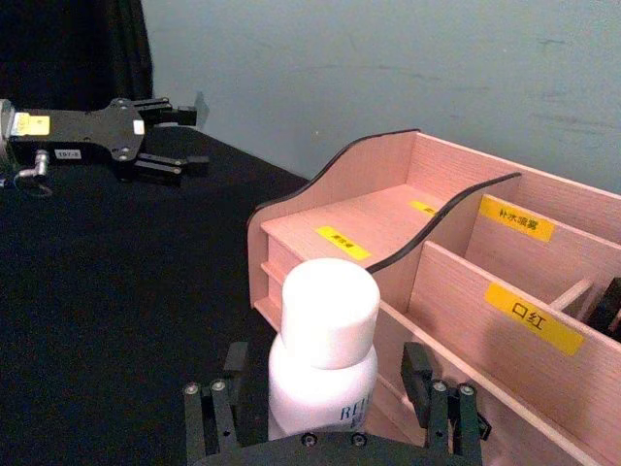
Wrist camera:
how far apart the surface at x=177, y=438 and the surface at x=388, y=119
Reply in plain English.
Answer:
The distance from the surface at x=177, y=438 to the surface at x=388, y=119 is 400 mm.
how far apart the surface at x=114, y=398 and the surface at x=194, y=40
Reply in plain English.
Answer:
The distance from the surface at x=114, y=398 to the surface at x=194, y=40 is 680 mm.
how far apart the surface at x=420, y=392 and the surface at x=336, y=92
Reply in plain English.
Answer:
The distance from the surface at x=420, y=392 to the surface at x=336, y=92 is 452 mm.
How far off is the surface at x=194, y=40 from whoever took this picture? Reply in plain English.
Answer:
The distance between the lens and the surface at x=194, y=40 is 727 mm.
